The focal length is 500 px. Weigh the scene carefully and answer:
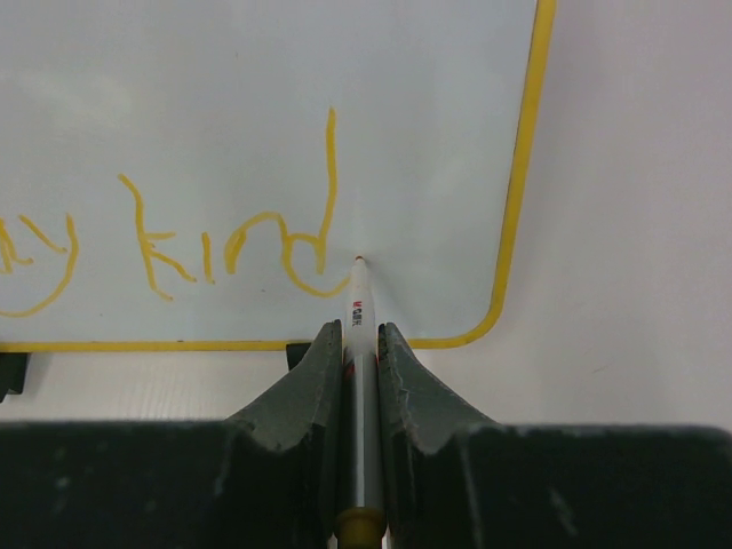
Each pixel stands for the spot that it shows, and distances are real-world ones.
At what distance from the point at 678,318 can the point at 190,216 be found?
0.894ft

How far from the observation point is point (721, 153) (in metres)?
0.323

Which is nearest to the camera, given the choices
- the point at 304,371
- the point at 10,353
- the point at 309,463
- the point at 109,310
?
the point at 309,463

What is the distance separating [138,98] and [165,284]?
0.275ft

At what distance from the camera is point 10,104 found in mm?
180

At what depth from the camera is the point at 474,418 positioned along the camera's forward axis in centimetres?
8.0

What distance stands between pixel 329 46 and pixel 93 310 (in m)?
0.166

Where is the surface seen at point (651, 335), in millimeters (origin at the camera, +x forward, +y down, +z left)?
(282, 35, -164)

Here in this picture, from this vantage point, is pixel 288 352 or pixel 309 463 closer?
pixel 309 463

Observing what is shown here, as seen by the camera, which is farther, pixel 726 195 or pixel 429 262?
pixel 726 195

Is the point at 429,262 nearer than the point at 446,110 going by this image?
No

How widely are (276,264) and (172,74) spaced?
8.5 cm

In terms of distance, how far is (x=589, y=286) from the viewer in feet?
0.953

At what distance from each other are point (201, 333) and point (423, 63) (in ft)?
0.526

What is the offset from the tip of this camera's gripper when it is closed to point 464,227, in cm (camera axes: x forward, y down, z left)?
(5.9, -3.7, -4.3)

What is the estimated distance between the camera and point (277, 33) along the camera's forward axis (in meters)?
0.165

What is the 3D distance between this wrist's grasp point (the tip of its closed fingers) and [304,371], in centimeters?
4.8

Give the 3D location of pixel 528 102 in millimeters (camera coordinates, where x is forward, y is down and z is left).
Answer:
(179, -62, -59)

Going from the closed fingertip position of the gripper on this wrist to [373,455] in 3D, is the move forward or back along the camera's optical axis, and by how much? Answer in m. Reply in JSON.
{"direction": "back", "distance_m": 0.057}

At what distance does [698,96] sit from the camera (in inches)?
13.27

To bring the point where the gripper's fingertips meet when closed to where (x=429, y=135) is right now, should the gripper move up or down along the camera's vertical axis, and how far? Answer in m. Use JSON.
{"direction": "up", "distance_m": 0.069}

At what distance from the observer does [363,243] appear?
0.699 feet

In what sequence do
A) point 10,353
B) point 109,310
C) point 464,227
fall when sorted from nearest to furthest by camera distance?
1. point 464,227
2. point 109,310
3. point 10,353

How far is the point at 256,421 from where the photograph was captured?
0.076 meters

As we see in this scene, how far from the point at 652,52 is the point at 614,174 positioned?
0.360 feet

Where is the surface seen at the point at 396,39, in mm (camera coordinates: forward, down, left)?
(166, -79, -10)

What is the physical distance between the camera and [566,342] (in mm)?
279
